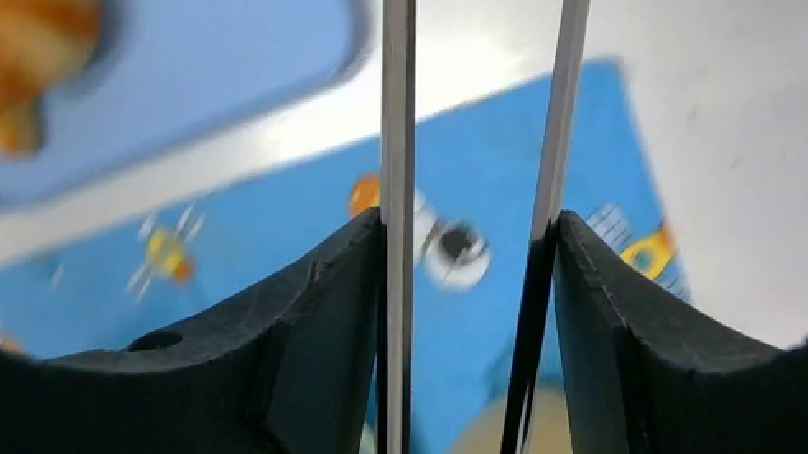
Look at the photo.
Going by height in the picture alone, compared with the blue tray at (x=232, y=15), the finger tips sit lower.
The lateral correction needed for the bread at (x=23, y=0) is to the left.
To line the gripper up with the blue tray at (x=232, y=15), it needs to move 5.6 in left.
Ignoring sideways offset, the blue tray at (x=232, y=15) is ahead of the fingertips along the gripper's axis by 8.0 in.
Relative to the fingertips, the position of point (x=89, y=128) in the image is higher.
